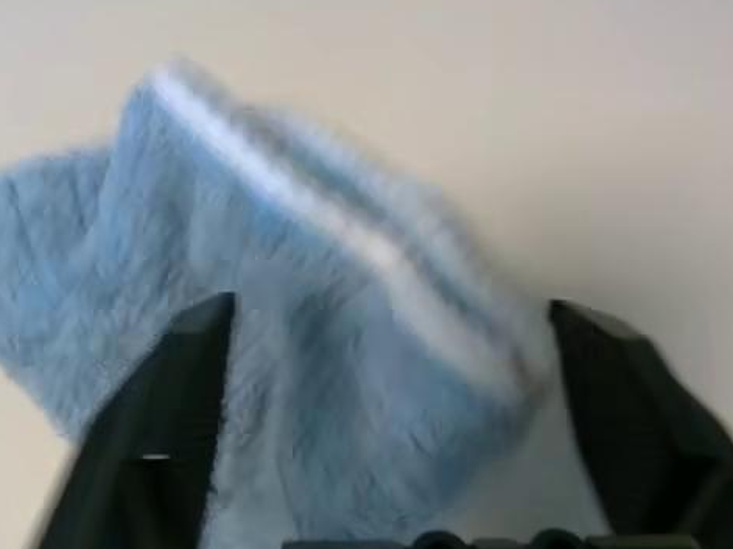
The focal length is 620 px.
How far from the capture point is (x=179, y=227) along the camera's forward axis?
0.599 ft

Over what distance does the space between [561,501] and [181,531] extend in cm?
14.2

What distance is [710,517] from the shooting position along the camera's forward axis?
8.5 centimetres

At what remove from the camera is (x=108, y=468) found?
0.259 ft

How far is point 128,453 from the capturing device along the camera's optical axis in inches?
3.21

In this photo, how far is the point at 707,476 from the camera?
8.5 cm

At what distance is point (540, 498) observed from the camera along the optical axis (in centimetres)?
19.7

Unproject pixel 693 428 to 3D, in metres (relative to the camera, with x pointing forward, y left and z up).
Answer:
(0.088, -0.048, -0.023)

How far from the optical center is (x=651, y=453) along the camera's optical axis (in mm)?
91

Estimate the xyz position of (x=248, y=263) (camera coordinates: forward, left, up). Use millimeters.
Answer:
(180, 34, 3)

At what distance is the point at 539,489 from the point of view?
197mm

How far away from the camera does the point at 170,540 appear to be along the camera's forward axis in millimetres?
92

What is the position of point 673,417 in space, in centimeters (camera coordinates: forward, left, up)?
(9.0, -4.6, -2.2)
